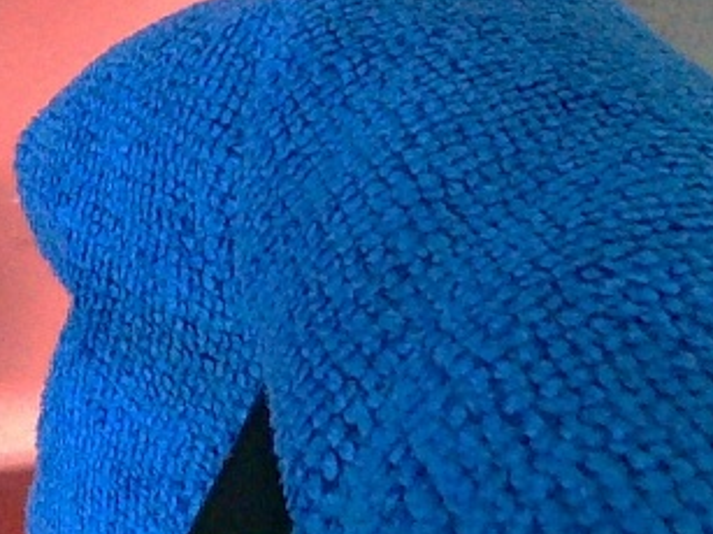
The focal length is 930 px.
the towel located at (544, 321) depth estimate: 7.0 centimeters
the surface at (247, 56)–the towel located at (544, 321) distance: 5.1 centimeters
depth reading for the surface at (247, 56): 10.4 centimeters
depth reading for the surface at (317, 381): 7.4 centimeters
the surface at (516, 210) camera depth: 7.7 centimeters
